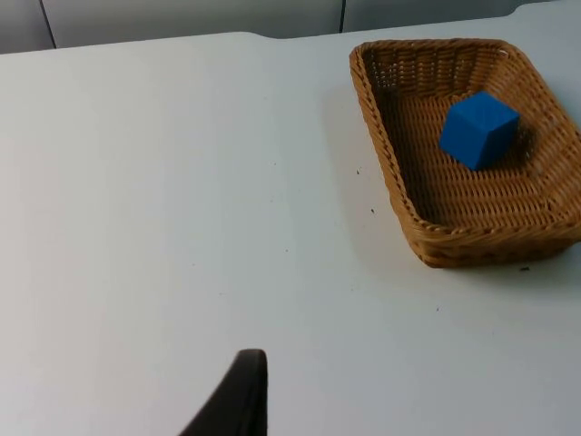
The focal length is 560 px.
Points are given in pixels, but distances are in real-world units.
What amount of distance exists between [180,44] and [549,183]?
0.475 metres

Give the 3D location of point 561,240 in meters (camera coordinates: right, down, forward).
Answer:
(0.220, 0.010, 0.461)

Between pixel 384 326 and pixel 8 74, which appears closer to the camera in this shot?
pixel 384 326

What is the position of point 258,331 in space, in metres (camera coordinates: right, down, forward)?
(-0.028, 0.083, 0.446)

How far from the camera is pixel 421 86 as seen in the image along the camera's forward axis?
2.104ft

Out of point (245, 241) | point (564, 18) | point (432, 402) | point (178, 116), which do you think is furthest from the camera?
point (564, 18)

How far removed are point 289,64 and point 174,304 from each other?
37.2cm

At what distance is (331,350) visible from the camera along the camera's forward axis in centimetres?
43.8

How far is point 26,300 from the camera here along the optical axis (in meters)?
0.458

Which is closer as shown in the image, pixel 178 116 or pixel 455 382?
pixel 455 382

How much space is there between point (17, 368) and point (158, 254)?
0.139 m

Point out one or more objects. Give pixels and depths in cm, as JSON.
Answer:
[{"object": "cube", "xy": [477, 130], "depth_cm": 52.6}, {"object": "basket", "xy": [388, 163], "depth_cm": 48.6}]

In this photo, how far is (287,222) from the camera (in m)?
0.524

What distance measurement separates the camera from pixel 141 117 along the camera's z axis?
0.618 meters

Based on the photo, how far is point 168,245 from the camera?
0.500 meters

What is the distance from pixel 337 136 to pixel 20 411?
0.396 metres

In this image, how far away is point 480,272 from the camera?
49.5 centimetres

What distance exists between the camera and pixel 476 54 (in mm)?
626
